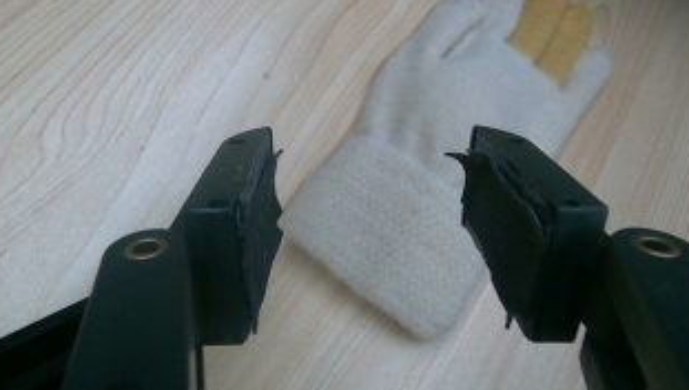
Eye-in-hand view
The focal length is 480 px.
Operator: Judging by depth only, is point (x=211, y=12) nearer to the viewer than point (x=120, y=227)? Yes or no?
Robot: No.
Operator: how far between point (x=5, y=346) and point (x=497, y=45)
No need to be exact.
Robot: 22 cm.
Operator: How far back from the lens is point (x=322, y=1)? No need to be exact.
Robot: 23 cm.
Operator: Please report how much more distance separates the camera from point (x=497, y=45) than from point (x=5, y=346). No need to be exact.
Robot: 16 cm.
